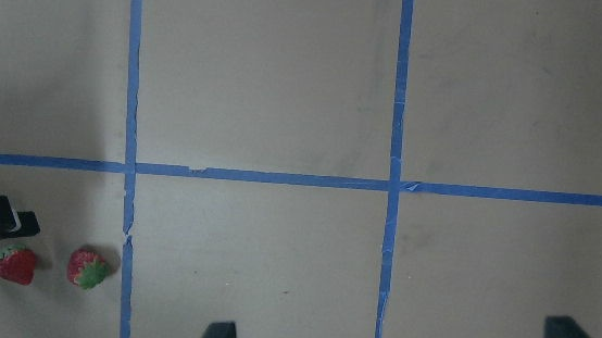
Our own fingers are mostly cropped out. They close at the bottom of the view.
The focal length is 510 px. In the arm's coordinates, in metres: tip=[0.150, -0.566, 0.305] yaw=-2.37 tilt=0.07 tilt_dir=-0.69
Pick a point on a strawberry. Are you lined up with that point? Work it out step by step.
Strawberry: at (17, 261)
Going straight down, the gripper lands at: (368, 200)
Gap right in the image ~ -0.317 m
Gap up in the image ~ -0.048 m
Image right, in the arm's axes = (cos(yaw), sin(yaw)) = (cos(-2.37), sin(-2.37)) = (-0.717, -0.697)
Image up, in the arm's axes = (-sin(yaw), cos(yaw)) = (0.697, -0.717)
Move = gap right * image right + gap up * image up = -0.317 * (-0.717, -0.697) + (-0.048) * (0.697, -0.717) = (0.194, 0.255) m
New position = tip + move = (0.150, -0.566) + (0.194, 0.255) = (0.344, -0.311) m
Distance to move = sqrt(0.194**2 + 0.255**2) = 0.320 m
Lined up (within 0.02 m)? 0.320 >= 0.02, so no
